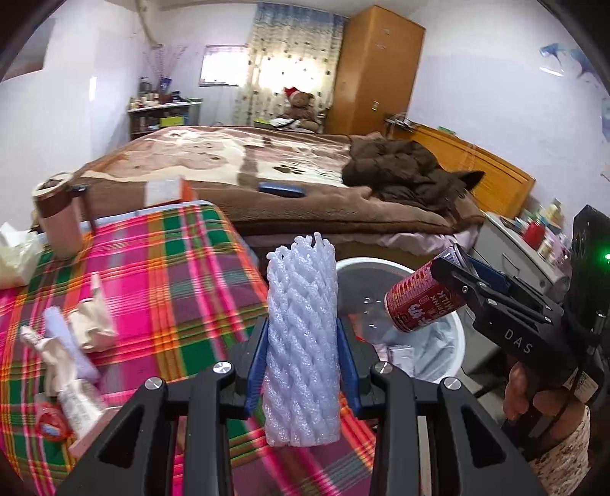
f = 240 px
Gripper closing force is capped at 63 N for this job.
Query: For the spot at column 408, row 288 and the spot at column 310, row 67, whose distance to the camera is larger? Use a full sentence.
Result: Ranking the spot at column 408, row 288 and the spot at column 310, row 67 by depth, the farther comes out as the spot at column 310, row 67.
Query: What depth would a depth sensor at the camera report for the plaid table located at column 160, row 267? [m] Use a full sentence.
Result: The estimated depth of the plaid table located at column 160, row 267 from the camera is 0.288 metres.
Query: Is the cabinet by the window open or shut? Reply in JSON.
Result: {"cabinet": "shut"}
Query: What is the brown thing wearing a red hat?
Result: A teddy bear
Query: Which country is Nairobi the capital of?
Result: Kenya
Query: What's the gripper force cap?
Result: The gripper closing force is capped at 63 N.
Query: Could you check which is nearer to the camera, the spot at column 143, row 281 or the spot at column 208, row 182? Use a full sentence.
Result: Of the spot at column 143, row 281 and the spot at column 208, row 182, the shallower in depth is the spot at column 143, row 281.
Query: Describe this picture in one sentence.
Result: In a bedroom, a gripper holds a white braided-looking object over a plaid-covered table, while a second hand-held gripper holds a red can near a white bin.
